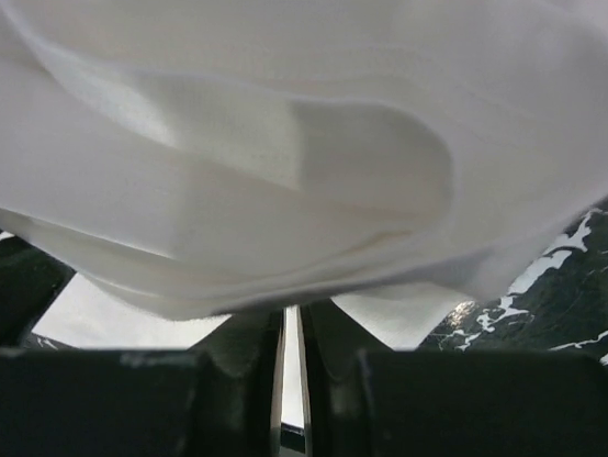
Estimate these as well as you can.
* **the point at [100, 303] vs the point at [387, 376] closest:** point at [387, 376]
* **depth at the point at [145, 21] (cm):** 10.3
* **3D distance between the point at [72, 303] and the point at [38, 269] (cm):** 9.6
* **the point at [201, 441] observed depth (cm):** 4.8
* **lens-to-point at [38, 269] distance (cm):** 10.9
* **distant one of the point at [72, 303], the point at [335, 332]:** point at [72, 303]
